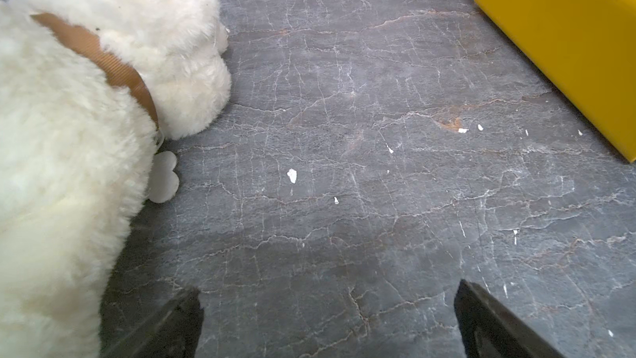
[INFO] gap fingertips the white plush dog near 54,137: 12.3 cm
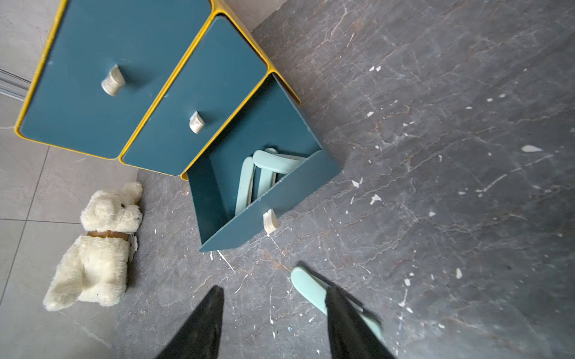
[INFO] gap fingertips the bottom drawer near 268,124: 24.9 cm
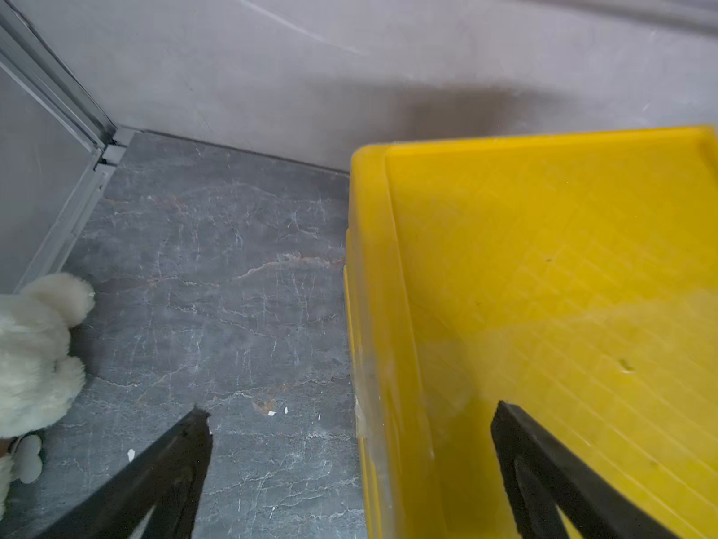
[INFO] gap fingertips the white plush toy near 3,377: 28.1 cm
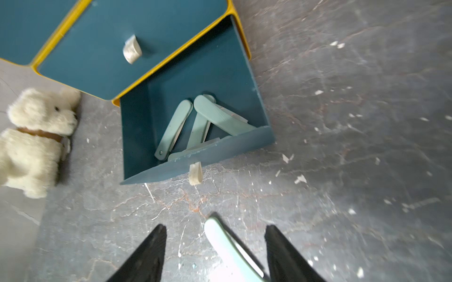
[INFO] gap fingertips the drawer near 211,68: 20.8 cm
